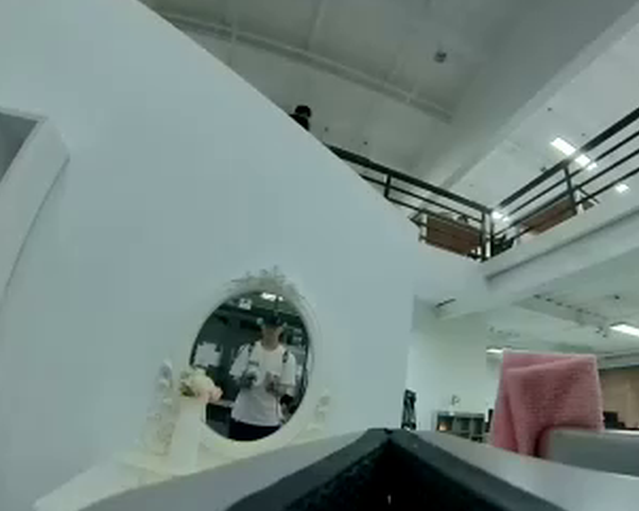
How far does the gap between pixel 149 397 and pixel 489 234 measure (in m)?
3.911

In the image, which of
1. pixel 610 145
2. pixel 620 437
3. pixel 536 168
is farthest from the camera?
pixel 536 168

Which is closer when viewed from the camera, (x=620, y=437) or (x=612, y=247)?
(x=620, y=437)

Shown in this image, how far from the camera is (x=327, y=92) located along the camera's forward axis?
5097 millimetres

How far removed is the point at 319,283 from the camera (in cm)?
132.1

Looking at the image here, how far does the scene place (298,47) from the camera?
4607 mm

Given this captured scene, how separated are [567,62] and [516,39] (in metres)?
1.146

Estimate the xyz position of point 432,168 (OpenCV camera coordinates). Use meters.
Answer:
(1.893, -1.528, 5.182)

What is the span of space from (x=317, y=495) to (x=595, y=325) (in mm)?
5218

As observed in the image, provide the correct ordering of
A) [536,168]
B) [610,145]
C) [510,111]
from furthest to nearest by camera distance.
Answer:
1. [536,168]
2. [510,111]
3. [610,145]

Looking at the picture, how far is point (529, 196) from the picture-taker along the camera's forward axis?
3.328 meters

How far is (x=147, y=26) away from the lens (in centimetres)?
159.9

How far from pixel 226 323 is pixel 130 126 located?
100.4cm

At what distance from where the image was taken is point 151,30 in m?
1.594

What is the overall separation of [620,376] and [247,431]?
7.111 metres

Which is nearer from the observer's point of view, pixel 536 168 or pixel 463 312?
pixel 463 312

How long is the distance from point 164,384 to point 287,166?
1.039 m

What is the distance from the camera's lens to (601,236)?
197.8 centimetres

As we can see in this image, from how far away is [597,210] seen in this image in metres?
1.991

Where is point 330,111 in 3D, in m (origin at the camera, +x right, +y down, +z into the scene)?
(0.132, -2.556, 5.460)

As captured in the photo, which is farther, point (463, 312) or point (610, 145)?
point (463, 312)

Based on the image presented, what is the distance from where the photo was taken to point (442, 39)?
3.794 metres

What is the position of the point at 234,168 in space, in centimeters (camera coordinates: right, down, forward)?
(-38.0, -38.4, 141.4)
